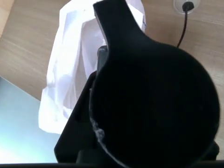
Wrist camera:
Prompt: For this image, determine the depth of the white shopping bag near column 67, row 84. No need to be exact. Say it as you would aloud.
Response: Forty-two centimetres.

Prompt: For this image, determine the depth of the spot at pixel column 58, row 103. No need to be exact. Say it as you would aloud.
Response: Forty centimetres.

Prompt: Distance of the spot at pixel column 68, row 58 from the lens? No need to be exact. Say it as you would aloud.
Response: Thirty-nine centimetres.

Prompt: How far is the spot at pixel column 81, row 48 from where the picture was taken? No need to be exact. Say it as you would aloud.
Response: Forty-two centimetres.

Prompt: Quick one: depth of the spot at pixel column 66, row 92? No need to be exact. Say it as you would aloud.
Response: Forty-two centimetres.

